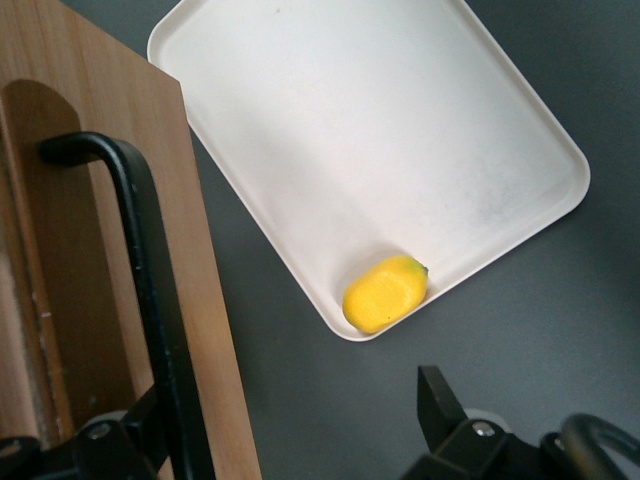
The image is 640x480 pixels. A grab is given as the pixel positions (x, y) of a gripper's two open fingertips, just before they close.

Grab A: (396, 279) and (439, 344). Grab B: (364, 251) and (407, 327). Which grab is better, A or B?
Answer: B

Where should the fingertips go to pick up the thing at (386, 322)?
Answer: [[363, 257], [408, 321]]

